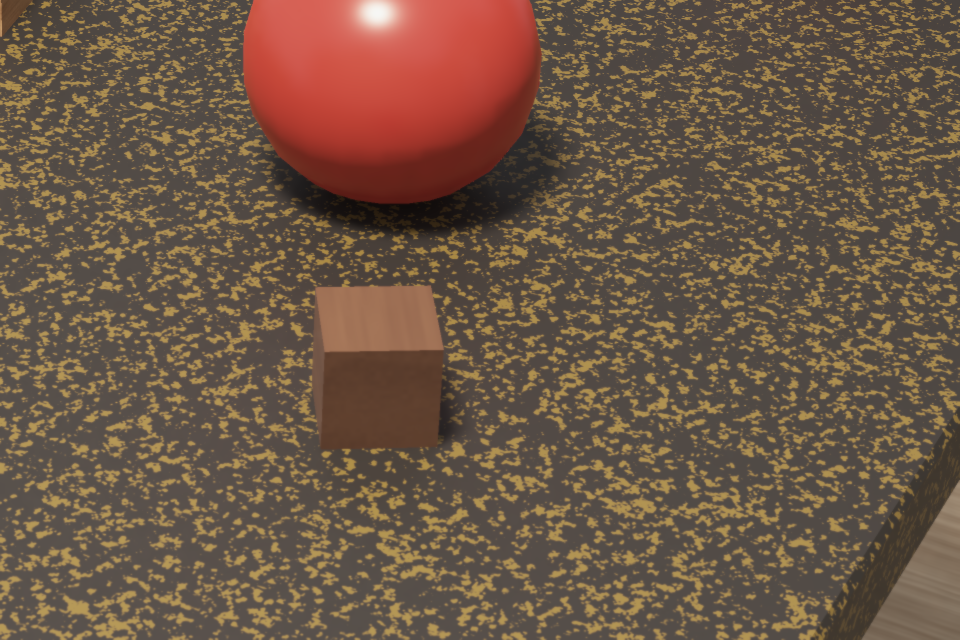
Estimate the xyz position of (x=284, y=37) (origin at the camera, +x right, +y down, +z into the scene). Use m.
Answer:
(-0.053, -0.077, 0.799)

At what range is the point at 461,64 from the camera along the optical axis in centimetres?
79.3

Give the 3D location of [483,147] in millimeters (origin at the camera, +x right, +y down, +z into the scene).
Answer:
(1, -47, 809)

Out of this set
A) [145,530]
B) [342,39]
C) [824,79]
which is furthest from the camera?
[824,79]

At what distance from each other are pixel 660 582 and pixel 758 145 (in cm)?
21.8

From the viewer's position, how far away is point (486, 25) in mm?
798

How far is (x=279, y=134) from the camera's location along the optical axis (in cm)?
81.1

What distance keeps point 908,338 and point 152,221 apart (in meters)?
0.211

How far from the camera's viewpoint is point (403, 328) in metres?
0.731

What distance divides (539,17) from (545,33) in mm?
11

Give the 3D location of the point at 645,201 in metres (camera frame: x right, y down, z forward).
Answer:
(0.048, -0.034, 0.848)

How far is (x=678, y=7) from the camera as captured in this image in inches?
37.54

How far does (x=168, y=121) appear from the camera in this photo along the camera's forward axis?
87.0cm

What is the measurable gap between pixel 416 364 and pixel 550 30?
0.236 meters

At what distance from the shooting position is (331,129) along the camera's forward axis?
798 mm

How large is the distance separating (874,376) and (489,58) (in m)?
0.134

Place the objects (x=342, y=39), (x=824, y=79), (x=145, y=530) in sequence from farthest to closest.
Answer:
(x=824, y=79) → (x=342, y=39) → (x=145, y=530)

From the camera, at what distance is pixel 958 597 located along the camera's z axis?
2201 mm

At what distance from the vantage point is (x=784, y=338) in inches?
31.18

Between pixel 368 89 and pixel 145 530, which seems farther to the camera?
pixel 368 89

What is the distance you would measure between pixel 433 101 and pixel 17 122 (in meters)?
0.142

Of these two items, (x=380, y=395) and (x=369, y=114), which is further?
(x=369, y=114)

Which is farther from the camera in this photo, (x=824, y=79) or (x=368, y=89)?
(x=824, y=79)
